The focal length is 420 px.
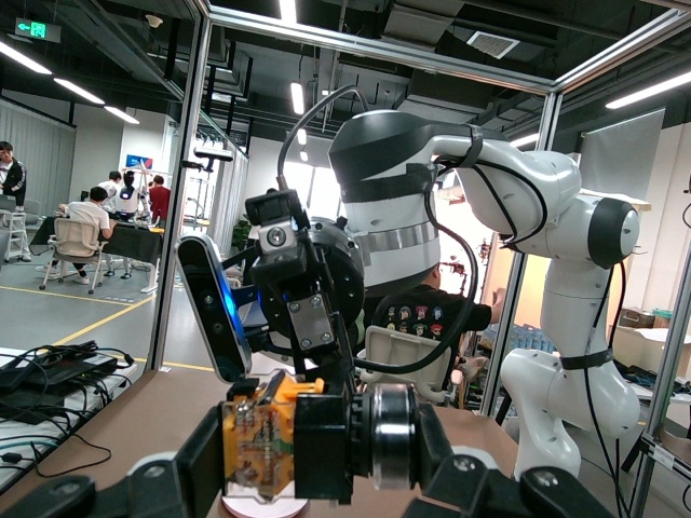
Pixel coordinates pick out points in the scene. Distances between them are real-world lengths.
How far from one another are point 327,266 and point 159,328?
4.108 ft

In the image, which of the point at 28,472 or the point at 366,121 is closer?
the point at 366,121

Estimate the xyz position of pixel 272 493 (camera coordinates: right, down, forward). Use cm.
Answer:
(-2.5, 7.6, 13.8)

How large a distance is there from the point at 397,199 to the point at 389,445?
0.298 metres

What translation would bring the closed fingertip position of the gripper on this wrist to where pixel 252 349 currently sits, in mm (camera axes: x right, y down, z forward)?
(-54, -6, 113)

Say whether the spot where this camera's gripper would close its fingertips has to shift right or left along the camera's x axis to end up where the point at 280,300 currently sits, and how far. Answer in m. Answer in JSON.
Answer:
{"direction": "left", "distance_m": 0.034}

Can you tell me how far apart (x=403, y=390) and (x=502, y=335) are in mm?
1448

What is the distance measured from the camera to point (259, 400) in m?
0.141

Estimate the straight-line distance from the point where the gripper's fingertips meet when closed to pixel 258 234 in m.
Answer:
0.146

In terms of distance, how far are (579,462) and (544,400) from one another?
0.132 metres

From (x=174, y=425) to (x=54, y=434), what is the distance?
0.258 m

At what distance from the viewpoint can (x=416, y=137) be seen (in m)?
0.408

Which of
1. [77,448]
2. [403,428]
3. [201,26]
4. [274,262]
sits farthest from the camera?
[201,26]

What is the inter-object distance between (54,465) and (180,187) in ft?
2.675

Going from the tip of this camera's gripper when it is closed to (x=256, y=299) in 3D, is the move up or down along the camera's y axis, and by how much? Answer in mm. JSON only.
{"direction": "up", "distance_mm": 38}

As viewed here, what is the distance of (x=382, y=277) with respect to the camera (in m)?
0.415

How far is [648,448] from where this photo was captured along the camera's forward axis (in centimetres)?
159.6

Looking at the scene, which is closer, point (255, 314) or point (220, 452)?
point (220, 452)

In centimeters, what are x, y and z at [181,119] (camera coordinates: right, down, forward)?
(-51.7, -44.8, 129.0)

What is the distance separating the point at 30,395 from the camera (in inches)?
40.41

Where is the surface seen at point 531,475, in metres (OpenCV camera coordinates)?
(0.046, 0.053, 0.104)

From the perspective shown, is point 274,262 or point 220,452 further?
point 274,262

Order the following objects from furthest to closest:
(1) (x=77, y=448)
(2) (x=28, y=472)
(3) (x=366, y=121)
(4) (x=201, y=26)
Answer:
(4) (x=201, y=26), (1) (x=77, y=448), (2) (x=28, y=472), (3) (x=366, y=121)

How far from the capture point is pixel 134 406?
3.734ft

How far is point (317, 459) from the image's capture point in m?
0.136

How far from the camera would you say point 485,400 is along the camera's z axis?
1.518 meters

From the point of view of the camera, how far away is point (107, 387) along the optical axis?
1.184 metres
